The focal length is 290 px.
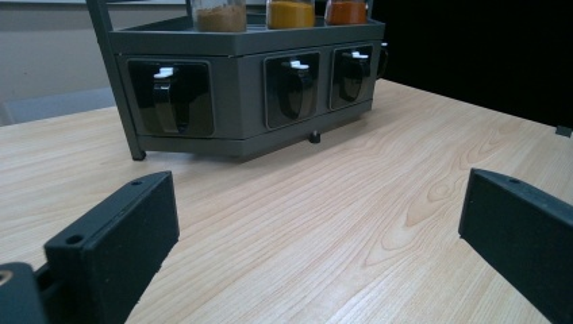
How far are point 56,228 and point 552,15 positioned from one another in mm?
1136

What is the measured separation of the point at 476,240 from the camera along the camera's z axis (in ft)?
0.294

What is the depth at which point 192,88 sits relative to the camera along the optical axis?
13.38 inches

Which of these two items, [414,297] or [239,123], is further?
[239,123]

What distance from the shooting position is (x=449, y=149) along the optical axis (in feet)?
1.675

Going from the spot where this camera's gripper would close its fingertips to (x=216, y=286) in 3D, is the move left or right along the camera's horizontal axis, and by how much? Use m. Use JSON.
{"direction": "left", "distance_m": 0.068}

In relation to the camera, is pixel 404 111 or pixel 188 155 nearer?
pixel 188 155

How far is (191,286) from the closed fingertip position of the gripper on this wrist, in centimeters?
18.3

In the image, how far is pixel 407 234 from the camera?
31.4 cm

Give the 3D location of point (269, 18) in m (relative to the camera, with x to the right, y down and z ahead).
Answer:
(-0.025, -0.208, 0.421)

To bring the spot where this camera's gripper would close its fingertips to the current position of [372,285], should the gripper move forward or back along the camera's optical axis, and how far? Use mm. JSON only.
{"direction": "forward", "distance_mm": 140}

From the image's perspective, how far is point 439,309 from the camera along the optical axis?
23.7 centimetres

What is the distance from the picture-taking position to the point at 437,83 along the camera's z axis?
3.358 ft

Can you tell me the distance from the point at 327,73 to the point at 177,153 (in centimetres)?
25.3

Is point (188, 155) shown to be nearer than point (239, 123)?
No

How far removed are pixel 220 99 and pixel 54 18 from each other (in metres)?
1.369

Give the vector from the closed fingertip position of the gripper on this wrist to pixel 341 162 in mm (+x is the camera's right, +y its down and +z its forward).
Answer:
(72, -7, 329)

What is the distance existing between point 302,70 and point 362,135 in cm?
22.1

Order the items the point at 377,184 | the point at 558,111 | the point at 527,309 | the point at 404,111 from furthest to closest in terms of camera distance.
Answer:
the point at 558,111, the point at 404,111, the point at 377,184, the point at 527,309

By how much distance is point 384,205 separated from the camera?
0.355 metres

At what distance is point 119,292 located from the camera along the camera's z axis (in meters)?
0.065

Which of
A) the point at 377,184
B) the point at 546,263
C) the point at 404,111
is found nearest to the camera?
the point at 546,263

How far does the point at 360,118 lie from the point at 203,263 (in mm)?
461

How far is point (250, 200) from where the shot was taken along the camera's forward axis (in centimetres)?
35.1

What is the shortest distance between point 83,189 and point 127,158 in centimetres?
7.9

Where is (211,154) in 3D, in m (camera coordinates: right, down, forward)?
(-0.102, -0.011, 0.398)

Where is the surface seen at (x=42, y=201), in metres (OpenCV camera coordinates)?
(-0.273, 0.044, 0.326)
